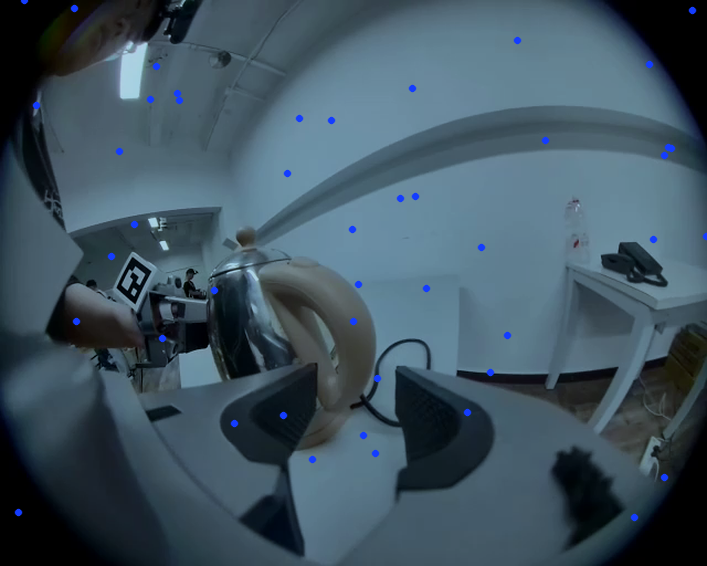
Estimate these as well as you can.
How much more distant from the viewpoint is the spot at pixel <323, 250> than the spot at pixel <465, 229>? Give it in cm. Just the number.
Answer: 61.1
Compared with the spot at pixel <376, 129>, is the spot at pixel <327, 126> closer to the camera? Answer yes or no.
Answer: no
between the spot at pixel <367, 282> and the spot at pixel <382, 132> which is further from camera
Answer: spot at pixel <367, 282>
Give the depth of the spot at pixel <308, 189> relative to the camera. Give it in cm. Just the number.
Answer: 108.4
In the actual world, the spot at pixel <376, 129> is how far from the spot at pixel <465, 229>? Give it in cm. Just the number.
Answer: 71.1
